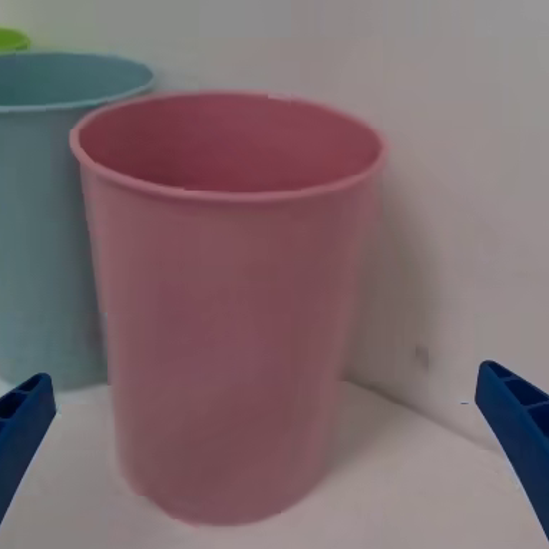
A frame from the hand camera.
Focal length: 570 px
Measured against the light blue bin seen at (6,178), does the pink bin seen at (225,267) sit left or right in the frame?
Right

Is the pink bin seen at (225,267) narrow enough for a parallel gripper with a 28cm stroke? Answer yes or no.
Yes

Picture-wise, does getting the light blue bin seen at (6,178) to the pink bin seen at (225,267) require moving it down or up?
Down

